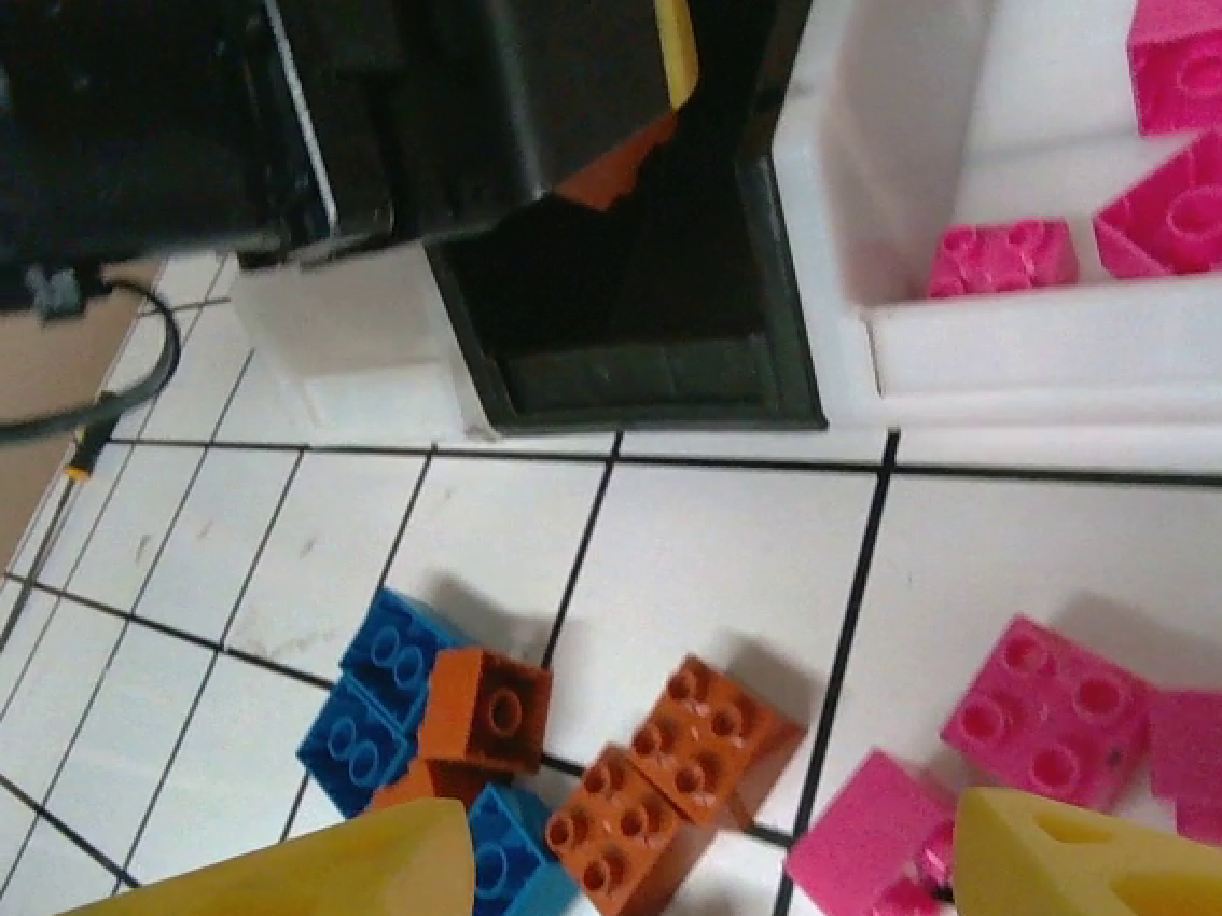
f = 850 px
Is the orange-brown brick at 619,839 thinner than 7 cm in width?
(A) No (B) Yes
(B) Yes
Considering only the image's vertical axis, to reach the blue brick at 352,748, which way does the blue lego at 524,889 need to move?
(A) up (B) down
(A) up
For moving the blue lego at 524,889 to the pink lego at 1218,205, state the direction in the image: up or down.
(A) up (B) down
(A) up
